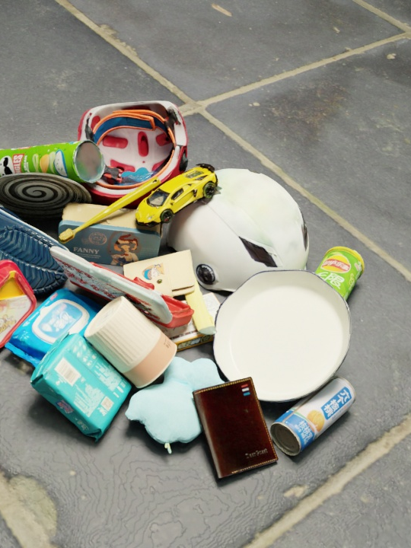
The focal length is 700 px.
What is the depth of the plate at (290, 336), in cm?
102.9
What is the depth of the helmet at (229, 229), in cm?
118.9
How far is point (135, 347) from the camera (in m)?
0.950
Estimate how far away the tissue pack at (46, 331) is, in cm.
104.2
